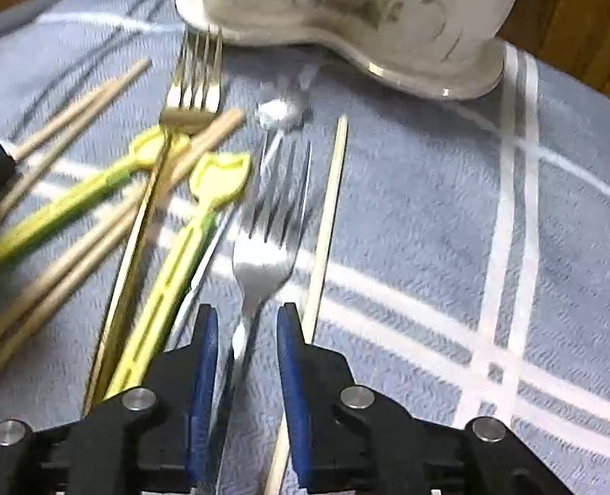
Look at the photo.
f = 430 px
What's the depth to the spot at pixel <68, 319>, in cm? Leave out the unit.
14.4
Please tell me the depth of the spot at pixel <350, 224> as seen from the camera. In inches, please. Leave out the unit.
6.8
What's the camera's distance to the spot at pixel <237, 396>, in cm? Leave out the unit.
13.9
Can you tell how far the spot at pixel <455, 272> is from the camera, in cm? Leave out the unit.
16.6
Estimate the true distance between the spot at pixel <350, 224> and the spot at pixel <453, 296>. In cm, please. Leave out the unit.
5.1
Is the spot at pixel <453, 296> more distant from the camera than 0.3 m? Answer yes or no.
No
